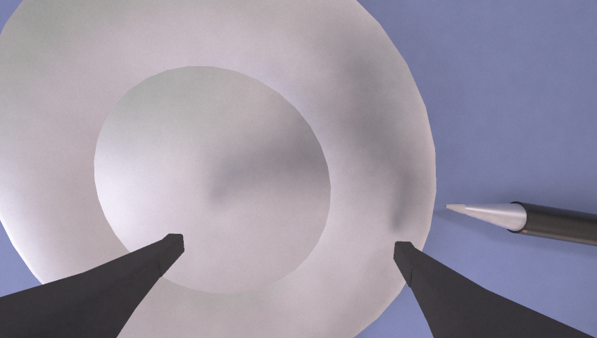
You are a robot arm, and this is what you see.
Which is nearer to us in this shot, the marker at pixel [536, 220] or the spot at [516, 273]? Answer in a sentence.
Depth-wise, of the marker at pixel [536, 220] and the spot at [516, 273], the nearer is the marker at pixel [536, 220].
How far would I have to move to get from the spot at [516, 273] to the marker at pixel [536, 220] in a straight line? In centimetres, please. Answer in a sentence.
The distance separating the spot at [516, 273] and the marker at pixel [536, 220] is roughly 5 cm.
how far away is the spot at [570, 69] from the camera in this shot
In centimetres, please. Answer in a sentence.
The distance from the camera to the spot at [570, 69] is 12 cm.
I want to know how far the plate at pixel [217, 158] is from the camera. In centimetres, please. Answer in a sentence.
From the lens, the plate at pixel [217, 158] is about 14 cm away.
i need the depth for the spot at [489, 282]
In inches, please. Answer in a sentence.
The spot at [489, 282] appears at a camera distance of 6 in.
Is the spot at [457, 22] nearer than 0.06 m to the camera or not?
no
